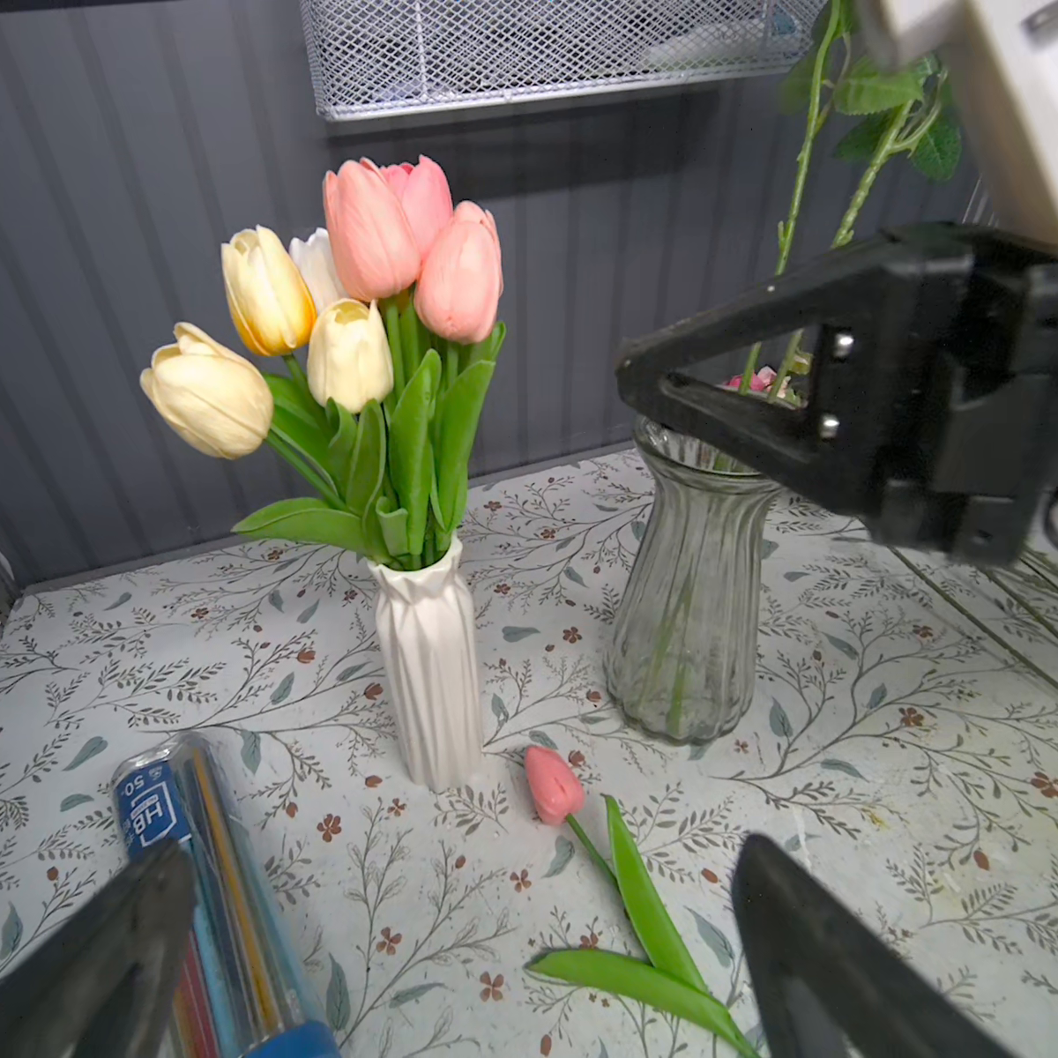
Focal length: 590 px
A robot reported the coral-pink tulip located at (559, 795) as the less distant object compared with the pink tulip located at (459, 288). Was that report accurate?
Options: no | yes
no
If the camera's far clipping plane were pulled steadily inward, which of the coral-pink tulip located at (559, 795) or the pink tulip located at (459, 288) would get clipped first?
Options: the coral-pink tulip | the pink tulip
the coral-pink tulip
If this photo were rotated 180 degrees, which would then sit nearer the top edge, the white vase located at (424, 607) or the pink tulip located at (459, 288)?
Options: the white vase | the pink tulip
the white vase
